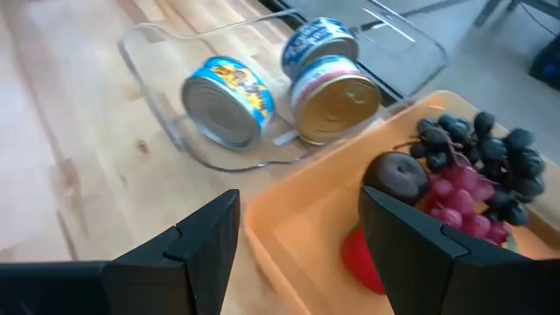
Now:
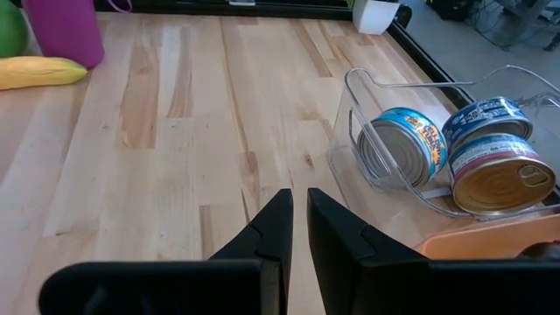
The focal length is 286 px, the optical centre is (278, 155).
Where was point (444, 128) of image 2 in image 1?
[282, 64]
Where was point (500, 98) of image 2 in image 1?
[321, 19]
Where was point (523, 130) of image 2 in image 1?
[350, 47]
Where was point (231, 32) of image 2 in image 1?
[19, 13]
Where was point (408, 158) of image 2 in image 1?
[232, 113]
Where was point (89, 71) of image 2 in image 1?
out of view
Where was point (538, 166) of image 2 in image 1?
[359, 81]
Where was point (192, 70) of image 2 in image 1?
out of view
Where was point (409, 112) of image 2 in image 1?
[218, 61]
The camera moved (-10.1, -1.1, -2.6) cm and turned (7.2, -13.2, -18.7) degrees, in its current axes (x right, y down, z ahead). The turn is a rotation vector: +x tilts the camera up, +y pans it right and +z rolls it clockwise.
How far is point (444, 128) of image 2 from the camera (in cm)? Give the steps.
Same point in image 1: (282, 64)
Lens distortion: small
Corrected for the turn = (282, 64) rotated by (-7.2, 13.2, 18.7) degrees = (371, 116)
Parallax in x = 371 - 444 = -73 px
Pixels from centre = 371 - 278 = 93 px
Depth = (focal length * move right - pixels from centre * move ahead) / parallax = (286 * (-10.1) - 93 * (-2.6)) / (-73) = (-2888.6 - (-241.8)) / (-73) = -2646.8 / (-73) = 36.3 cm
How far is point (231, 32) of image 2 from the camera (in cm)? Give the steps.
Same point in image 1: (19, 13)
Lens distortion: small
Corrected for the turn = (19, 13) rotated by (-7.2, 13.2, 18.7) degrees = (169, 20)
Parallax in x = 169 - 231 = -62 px
Pixels from centre = 169 - 278 = -109 px
Depth = (focal length * move right - pixels from centre * move ahead) / parallax = (286 * (-10.1) - (-109) * (-2.6)) / (-62) = (-2888.6 - 283.4) / (-62) = -3172 / (-62) = 51.2 cm
